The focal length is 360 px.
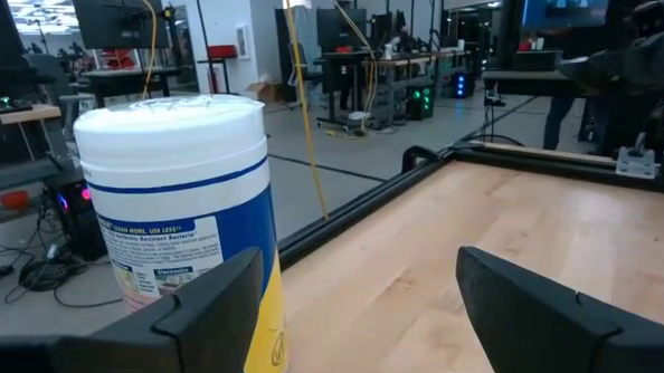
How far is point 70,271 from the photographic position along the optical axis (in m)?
1.84

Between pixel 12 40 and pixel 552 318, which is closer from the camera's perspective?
pixel 552 318

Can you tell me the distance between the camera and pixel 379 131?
13.494 ft

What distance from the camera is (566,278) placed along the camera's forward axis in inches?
14.86

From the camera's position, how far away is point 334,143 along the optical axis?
3.71 m

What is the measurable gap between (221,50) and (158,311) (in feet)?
16.39

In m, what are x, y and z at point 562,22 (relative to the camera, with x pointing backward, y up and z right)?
(-0.966, 0.431, 0.607)

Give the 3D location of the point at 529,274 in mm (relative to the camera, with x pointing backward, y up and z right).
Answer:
(-85, -21, 46)

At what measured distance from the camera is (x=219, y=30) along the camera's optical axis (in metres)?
4.52

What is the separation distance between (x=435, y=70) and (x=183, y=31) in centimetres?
314.5

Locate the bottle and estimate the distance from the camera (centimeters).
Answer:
(177,214), 18.5 centimeters

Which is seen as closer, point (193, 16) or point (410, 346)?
point (410, 346)

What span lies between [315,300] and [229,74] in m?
4.84

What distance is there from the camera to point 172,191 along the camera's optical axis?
17.9 cm

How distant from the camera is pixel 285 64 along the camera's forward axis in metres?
4.88

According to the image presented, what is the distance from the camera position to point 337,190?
2.62 metres

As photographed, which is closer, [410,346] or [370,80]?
[410,346]

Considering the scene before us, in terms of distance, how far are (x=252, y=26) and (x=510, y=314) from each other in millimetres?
4898
